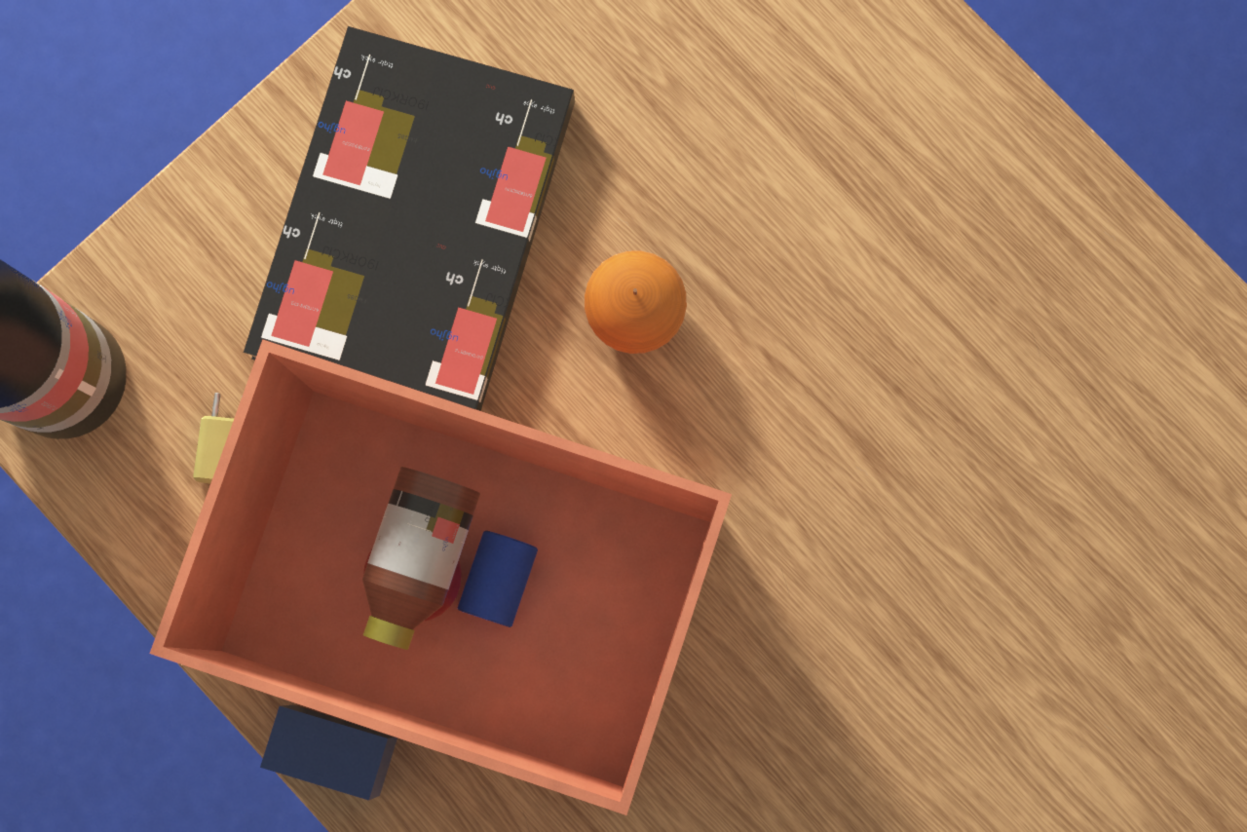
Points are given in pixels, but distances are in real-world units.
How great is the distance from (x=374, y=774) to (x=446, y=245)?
0.358 meters

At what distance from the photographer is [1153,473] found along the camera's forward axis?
138.1cm

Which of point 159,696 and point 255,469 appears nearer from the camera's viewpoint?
point 255,469

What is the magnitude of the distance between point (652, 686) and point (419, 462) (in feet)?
0.724

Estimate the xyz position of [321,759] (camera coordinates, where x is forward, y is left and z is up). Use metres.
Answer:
(1.309, 0.196, -0.223)

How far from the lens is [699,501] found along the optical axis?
1256mm

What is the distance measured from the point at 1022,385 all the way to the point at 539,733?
0.407 metres

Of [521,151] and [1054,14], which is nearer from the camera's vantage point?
[521,151]

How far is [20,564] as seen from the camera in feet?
7.164

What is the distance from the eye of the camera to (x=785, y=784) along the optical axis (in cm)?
135.6

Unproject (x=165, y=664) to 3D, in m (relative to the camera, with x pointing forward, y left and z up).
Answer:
(2.167, 0.492, -0.267)

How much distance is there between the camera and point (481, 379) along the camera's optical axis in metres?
1.365

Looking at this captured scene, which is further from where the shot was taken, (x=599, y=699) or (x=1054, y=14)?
(x=1054, y=14)

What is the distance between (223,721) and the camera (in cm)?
215.9

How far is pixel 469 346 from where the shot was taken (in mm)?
1368

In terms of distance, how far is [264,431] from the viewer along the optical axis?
1.283 meters

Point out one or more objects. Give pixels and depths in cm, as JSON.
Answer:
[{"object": "cylinder", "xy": [497, 579], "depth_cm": 133.5}, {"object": "bottle", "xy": [415, 553], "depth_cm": 125.8}]

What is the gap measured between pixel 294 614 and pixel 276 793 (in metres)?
0.834
